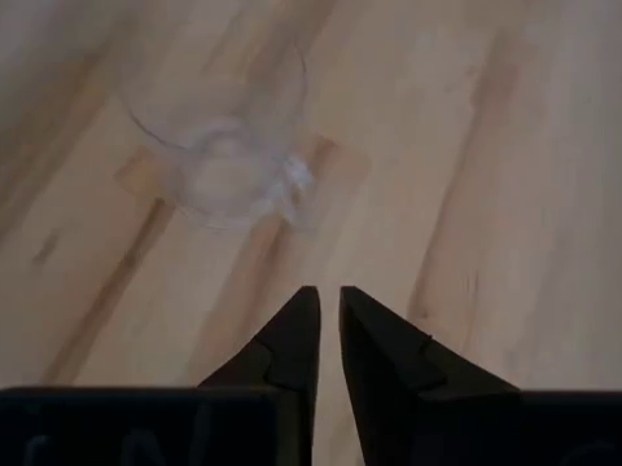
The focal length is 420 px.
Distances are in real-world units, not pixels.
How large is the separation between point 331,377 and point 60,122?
0.674 feet

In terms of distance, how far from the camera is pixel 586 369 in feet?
0.744

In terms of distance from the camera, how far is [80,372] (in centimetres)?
19.2

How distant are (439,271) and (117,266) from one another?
0.564 feet

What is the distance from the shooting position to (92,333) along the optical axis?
0.652 ft

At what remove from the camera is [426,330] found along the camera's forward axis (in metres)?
0.222

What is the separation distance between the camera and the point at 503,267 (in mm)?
240

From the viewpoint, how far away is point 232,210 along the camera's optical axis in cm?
22.9

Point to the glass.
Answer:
(217,130)

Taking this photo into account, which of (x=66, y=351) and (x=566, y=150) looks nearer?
(x=66, y=351)

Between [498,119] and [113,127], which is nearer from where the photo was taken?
[113,127]

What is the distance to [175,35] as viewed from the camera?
0.262m

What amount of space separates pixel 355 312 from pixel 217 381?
36mm

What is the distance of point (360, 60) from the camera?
0.275 meters

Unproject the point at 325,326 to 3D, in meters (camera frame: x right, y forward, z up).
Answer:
(0.007, 0.216, -0.048)

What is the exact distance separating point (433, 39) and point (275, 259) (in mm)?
189

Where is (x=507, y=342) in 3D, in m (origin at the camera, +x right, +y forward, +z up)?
(0.104, 0.226, -0.058)

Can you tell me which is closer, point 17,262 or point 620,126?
point 17,262
